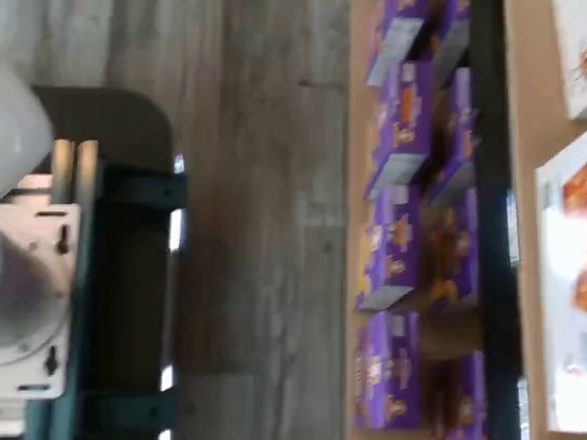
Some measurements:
- ok so the spot at (293, 85) and the spot at (404, 217), which one is further away from the camera in this shot
- the spot at (293, 85)
- Can you measure the spot at (456, 231) to the spot at (341, 125)? No need to be exact.
- roughly 35 cm
- Under 30 cm from the camera, the spot at (43, 266)? (Y/N)
- N
- is the spot at (349, 272) further away than 200 cm from cam
(Y/N)
- N
- Need depth of the spot at (456, 231) from the camera. No need to be exact.
- roughly 90 cm
- How much distance separates the camera from the spot at (43, 222)? No need to be exact.
- roughly 65 cm
- If I'm looking through this camera, how far away is the spot at (341, 125)? No need to be exact.
- roughly 116 cm
